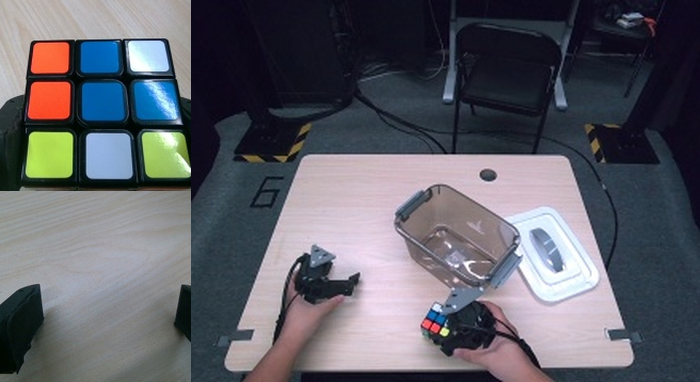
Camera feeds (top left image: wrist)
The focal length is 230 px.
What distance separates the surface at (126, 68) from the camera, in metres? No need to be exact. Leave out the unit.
0.08
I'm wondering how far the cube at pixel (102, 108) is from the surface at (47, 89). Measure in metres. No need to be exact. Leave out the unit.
0.02
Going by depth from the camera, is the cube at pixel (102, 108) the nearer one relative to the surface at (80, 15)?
Yes.
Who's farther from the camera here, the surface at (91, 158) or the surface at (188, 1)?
surface at (188, 1)
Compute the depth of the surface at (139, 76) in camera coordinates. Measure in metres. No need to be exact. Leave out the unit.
0.08
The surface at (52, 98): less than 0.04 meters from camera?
No.
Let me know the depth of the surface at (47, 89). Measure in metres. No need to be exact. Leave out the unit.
0.07
